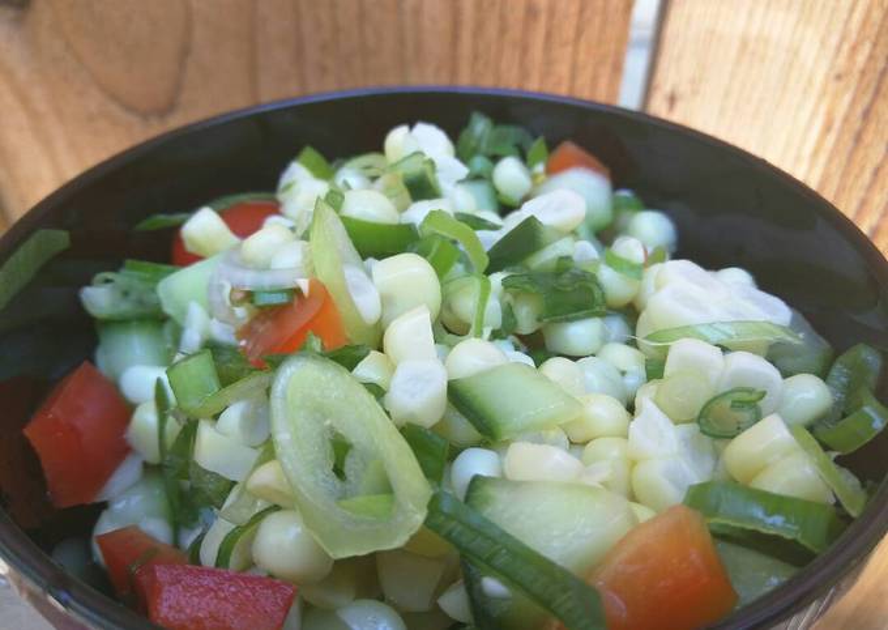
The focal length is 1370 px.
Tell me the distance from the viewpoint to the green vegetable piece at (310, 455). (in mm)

~155mm

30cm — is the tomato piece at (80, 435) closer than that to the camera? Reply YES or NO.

YES

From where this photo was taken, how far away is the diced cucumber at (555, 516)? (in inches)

~5.9in

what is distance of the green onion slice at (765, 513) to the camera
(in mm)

~154mm

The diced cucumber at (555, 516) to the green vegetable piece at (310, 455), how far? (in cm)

~2.8cm

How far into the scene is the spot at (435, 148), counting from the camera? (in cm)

~21.9cm

